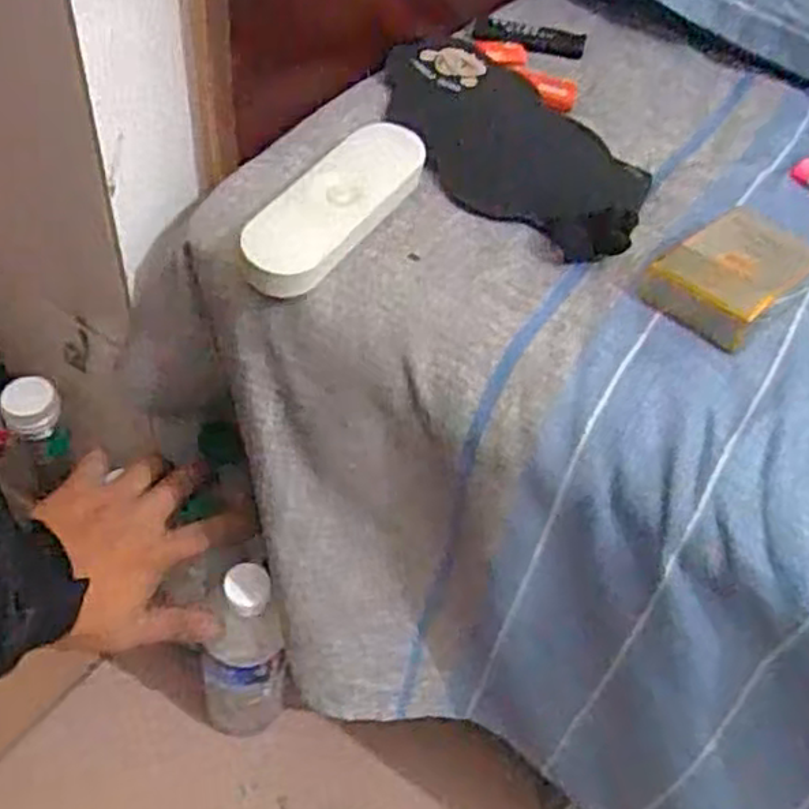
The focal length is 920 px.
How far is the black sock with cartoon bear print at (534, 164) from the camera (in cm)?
55.1
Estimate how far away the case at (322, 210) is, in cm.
49.5
